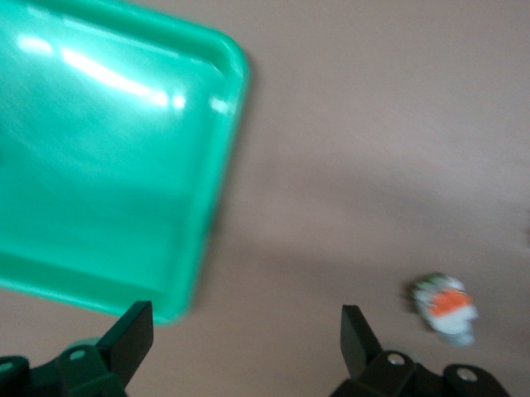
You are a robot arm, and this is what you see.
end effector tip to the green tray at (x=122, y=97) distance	8.3 in
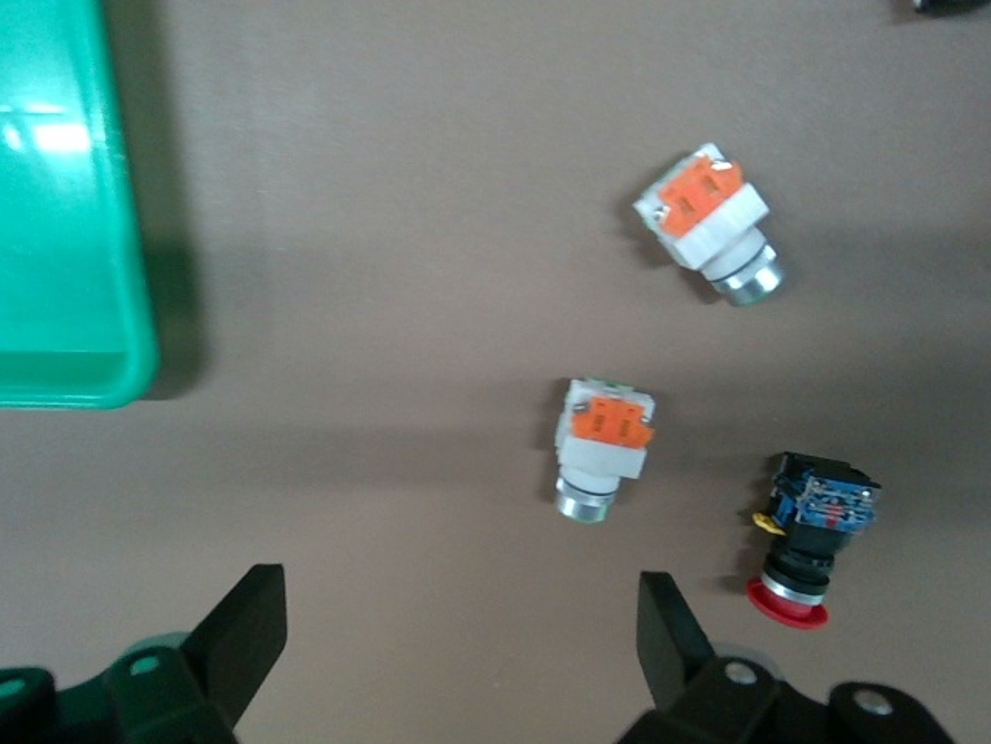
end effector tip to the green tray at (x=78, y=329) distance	9.4 in
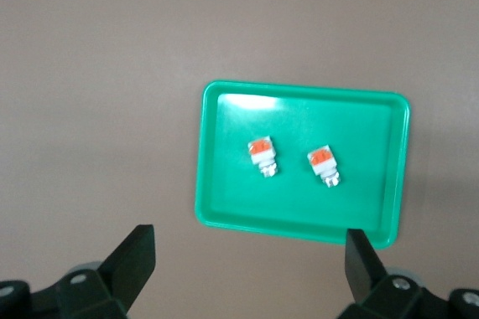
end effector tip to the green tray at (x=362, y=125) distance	16.3 in
